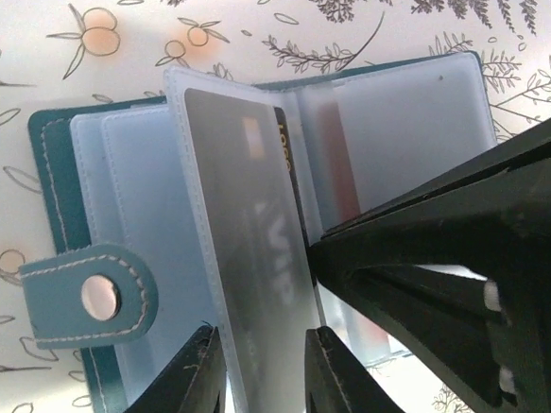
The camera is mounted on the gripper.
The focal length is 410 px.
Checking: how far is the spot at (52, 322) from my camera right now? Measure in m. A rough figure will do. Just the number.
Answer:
0.10
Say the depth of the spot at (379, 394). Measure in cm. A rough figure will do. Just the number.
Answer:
6
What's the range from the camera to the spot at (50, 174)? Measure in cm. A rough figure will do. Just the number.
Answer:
12
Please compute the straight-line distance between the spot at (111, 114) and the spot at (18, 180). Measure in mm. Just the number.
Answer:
32
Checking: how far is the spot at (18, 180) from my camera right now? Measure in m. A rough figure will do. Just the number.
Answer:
0.11
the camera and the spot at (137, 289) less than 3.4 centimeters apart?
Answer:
No.
